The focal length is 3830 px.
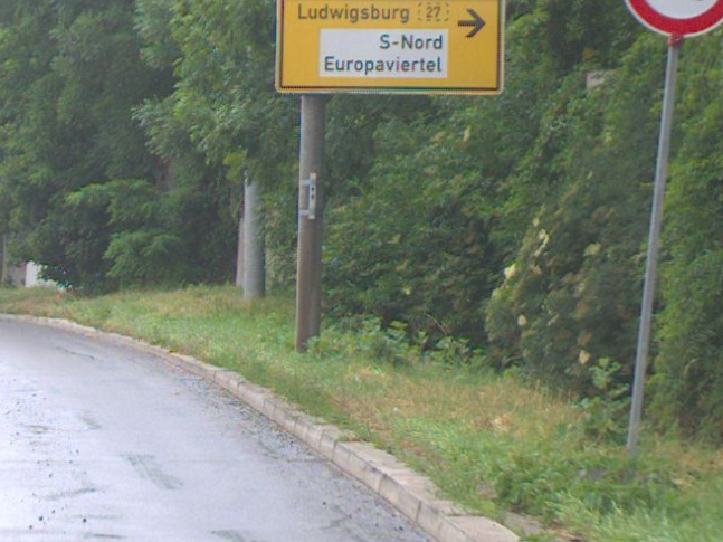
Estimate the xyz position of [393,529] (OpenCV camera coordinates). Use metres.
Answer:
(0.16, 1.24, 18.55)

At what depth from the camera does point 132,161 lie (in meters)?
74.2

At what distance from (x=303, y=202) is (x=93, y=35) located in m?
17.0

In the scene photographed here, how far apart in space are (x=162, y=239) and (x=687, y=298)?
3460 centimetres

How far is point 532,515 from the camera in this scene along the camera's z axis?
58.6ft

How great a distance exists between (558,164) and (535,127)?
1674 mm

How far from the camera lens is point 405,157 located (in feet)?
159

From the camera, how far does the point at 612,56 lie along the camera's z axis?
45.5 meters

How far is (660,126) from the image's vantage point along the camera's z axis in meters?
36.1

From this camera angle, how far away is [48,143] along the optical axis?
78.0 m

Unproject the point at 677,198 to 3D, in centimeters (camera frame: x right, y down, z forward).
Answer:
(285, -65, 3470)

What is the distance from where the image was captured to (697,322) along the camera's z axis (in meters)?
33.8

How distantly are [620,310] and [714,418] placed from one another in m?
6.24

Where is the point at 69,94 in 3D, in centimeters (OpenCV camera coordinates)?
(-563, -338, 7387)

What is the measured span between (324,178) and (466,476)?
1438 inches

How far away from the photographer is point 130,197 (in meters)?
74.1

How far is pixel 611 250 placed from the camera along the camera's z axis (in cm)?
3518

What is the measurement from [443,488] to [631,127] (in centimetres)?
2245
